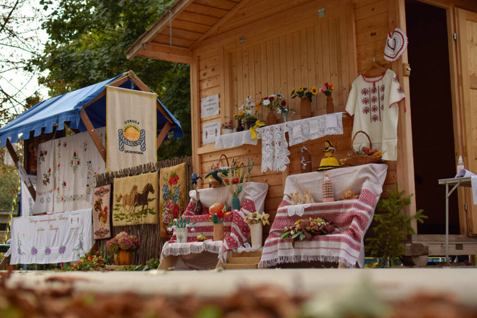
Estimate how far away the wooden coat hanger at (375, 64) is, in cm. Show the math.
Edges: (374, 51), (361, 74)
Actual span: about 31.3 cm
Span in pixels = sqrt((374 - 361)^2 + (74 - 51)^2) = 26 px
Focal length: about 570 px
Depth = focal length * actual span / span in pixels = 570 * 31.3 / 26 = 686.2 cm
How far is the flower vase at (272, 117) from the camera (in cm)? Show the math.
Edges: (271, 109), (271, 125)
Actual span: about 21.5 cm
Span in pixels = 125 - 109 = 16 px
Depth = focal length * actual span / span in pixels = 570 * 21.5 / 16 = 765.9 cm
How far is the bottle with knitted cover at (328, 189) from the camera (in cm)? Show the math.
Edges: (326, 172), (328, 202)
Actual span: about 34.5 cm
Span in pixels = sqrt((328 - 326)^2 + (202 - 172)^2) = 30 px
Depth = focal length * actual span / span in pixels = 570 * 34.5 / 30 = 655.5 cm
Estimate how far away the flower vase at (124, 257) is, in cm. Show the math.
Edges: (114, 257), (132, 257)
Actual span: about 28.8 cm
Span in pixels = 132 - 114 = 18 px
Depth = focal length * actual span / span in pixels = 570 * 28.8 / 18 = 912.0 cm
